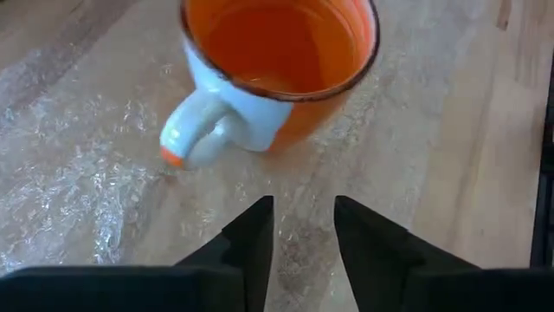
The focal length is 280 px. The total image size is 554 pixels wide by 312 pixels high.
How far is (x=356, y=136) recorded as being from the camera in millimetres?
230

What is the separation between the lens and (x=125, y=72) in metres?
0.204

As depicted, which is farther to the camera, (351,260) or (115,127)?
(115,127)

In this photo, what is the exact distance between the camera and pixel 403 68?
0.861 ft

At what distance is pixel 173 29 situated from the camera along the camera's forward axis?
8.76 inches

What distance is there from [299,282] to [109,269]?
0.172 metres

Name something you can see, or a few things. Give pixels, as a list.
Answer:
- mug (277,69)

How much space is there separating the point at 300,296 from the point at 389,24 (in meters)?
0.258

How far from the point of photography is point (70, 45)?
0.201 metres

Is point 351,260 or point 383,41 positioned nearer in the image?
point 351,260

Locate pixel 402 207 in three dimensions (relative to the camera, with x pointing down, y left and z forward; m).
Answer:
(0.038, -0.097, 0.221)

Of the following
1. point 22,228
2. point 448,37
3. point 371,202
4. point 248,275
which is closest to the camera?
point 248,275

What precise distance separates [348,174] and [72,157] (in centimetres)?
19.3

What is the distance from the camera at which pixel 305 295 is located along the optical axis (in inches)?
7.37

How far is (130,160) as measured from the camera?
188mm

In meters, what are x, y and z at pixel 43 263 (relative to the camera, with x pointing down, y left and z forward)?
(0.060, 0.137, 0.162)

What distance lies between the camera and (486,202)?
0.239m

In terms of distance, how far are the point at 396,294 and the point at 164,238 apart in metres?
0.155
